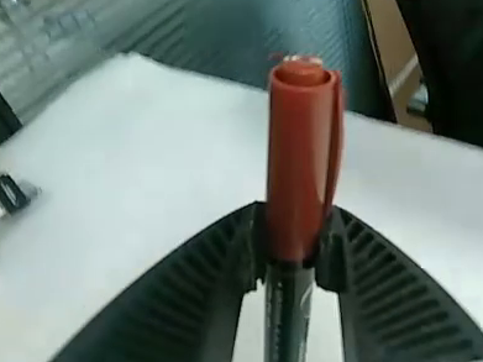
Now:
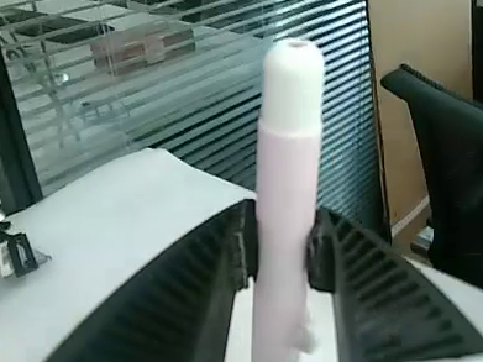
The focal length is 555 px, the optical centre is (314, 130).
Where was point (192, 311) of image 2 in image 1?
on the gripper
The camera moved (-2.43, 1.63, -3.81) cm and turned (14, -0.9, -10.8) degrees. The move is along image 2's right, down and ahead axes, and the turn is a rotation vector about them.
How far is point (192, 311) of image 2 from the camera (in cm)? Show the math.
In image 1: it moves with the camera, so can't triangulate
Depth by eye ≈ 9.5 cm
